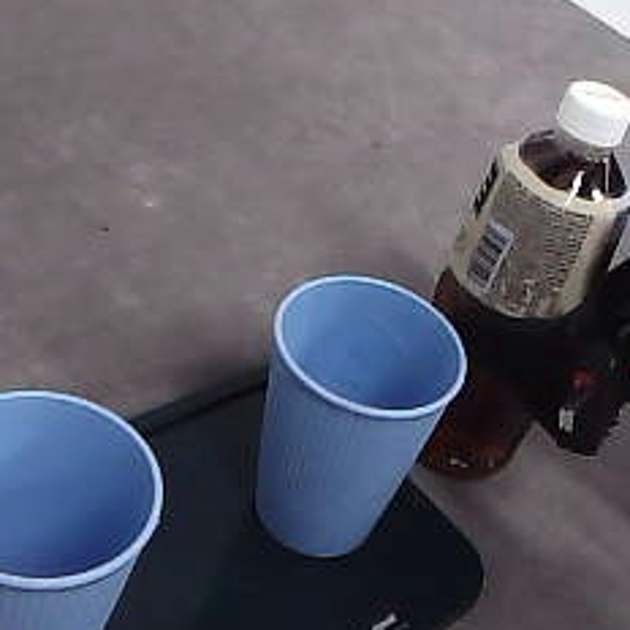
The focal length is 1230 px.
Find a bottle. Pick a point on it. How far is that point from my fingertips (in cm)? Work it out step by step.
Where the fingertips would meet: pixel (356, 482), depth: about 12.3 cm
Bottle: pixel (547, 224), depth: about 53.5 cm
Forward = object depth - fingertip depth = 53.5 - 12.3 = 41.2 cm
Right of the fingertips: about 8.6 cm
Down from the fingertips: about -1.3 cm
Straight-line distance = sqrt(forward^2 + right^2 + down^2) = sqrt(41.2^2 + 8.6^2 + (-1.3)^2) = 42.1 cm
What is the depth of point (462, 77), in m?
1.000
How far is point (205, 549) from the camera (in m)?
0.552
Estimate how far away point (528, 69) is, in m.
1.045
